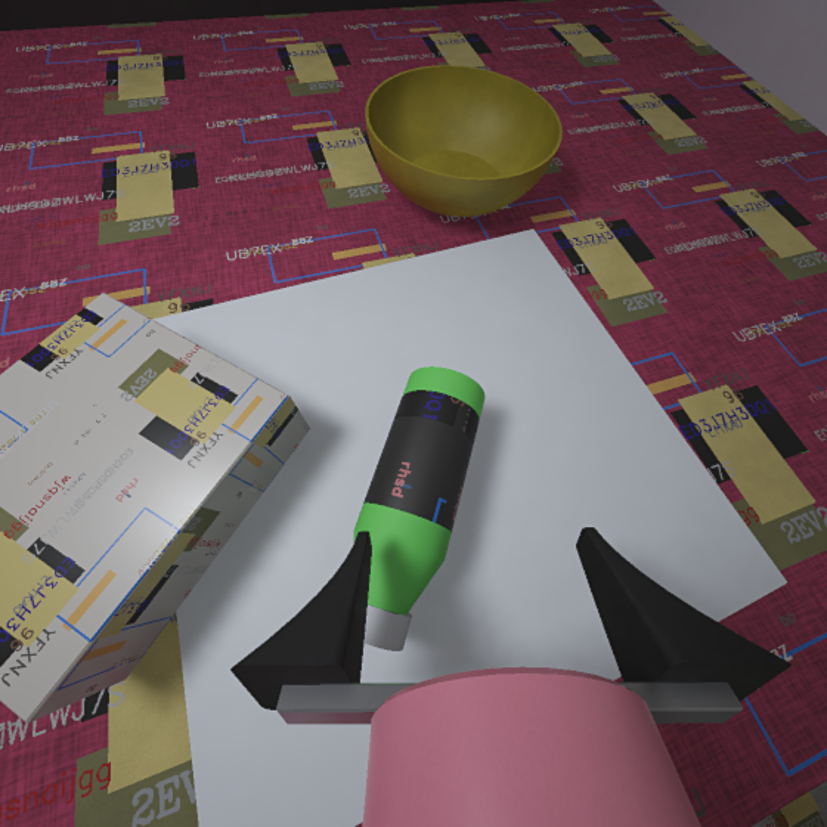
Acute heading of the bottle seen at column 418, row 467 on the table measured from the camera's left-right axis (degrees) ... 73
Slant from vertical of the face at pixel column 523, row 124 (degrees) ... 24
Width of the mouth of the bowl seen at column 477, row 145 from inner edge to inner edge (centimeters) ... 14.9
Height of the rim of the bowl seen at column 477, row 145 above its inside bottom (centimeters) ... 4.9
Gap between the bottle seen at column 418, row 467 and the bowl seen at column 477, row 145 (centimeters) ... 14.6
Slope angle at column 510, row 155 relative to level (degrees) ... 44
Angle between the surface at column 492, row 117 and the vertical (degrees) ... 31
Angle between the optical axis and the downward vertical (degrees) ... 24
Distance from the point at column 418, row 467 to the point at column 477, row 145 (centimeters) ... 33.2
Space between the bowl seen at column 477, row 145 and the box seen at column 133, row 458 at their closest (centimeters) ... 18.4
